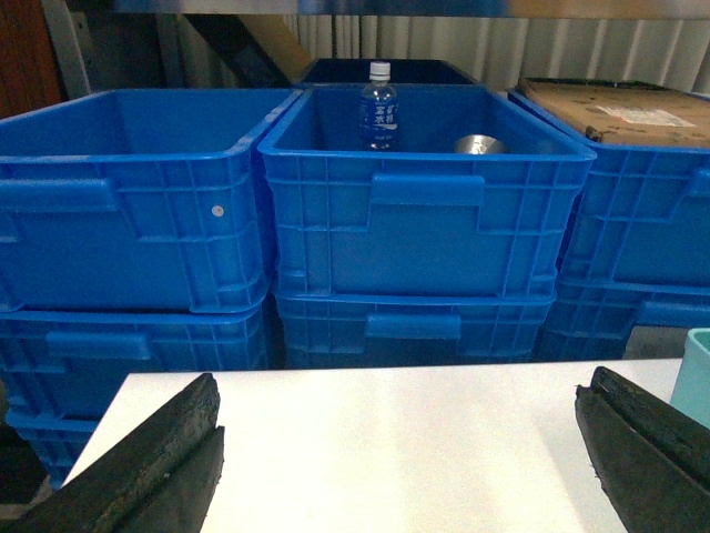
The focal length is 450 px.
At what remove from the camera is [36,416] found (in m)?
0.535

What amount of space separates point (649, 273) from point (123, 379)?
23.90 inches

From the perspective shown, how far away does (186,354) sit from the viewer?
475 millimetres

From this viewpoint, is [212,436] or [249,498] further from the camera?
[249,498]

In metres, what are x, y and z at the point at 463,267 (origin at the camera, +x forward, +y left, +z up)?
(0.466, -0.102, 0.011)

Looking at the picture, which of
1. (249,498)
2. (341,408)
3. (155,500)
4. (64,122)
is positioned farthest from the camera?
(64,122)

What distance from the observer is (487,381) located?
0.446 meters

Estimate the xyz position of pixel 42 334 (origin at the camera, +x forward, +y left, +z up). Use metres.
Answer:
(0.467, 0.336, -0.059)

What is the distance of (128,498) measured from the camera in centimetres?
6.7

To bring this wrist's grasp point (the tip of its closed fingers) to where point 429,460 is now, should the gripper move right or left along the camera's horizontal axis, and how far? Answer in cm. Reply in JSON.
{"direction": "right", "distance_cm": 4.5}

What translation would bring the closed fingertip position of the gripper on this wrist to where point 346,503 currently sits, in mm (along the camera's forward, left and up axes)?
(237, 22, -147)

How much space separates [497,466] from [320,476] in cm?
14.4

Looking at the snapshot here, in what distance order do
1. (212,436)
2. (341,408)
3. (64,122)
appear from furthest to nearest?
(64,122) > (341,408) > (212,436)

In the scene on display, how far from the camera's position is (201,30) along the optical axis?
109.9cm

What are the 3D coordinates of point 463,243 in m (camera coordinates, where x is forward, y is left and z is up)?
(0.451, -0.099, 0.034)

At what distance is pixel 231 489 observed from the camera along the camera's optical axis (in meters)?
0.347

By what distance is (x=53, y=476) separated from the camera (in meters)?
0.622

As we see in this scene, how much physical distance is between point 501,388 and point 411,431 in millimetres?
107

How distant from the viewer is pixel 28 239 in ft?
1.346

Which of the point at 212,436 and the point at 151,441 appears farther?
the point at 212,436

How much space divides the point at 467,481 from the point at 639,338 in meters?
0.335

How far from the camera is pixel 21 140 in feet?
1.623

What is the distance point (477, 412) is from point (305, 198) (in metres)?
0.257

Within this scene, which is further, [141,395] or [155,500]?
[141,395]

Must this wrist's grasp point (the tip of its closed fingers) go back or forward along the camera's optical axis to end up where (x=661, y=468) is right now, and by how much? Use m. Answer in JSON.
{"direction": "back", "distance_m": 0.021}

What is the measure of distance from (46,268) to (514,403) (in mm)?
465

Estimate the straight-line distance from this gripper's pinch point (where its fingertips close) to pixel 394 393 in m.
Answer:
0.344
